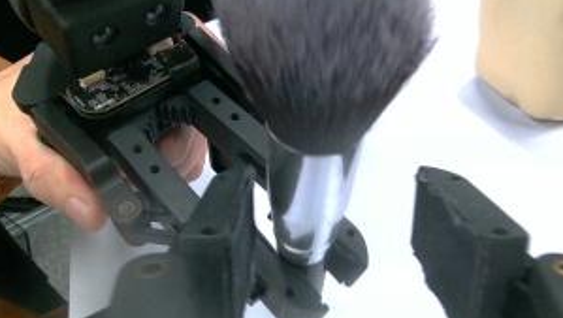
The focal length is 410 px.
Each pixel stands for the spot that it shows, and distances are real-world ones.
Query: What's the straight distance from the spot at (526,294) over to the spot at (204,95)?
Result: 5.2 inches
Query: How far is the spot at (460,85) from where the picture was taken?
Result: 11.7 inches
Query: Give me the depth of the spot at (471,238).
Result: 2.7 inches
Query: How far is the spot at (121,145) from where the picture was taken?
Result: 5.5 inches
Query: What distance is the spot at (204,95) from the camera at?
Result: 6.5 inches
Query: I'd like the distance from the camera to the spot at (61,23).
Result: 5.1 inches
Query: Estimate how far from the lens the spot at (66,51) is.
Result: 5.5 inches
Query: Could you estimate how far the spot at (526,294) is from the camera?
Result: 2.5 inches
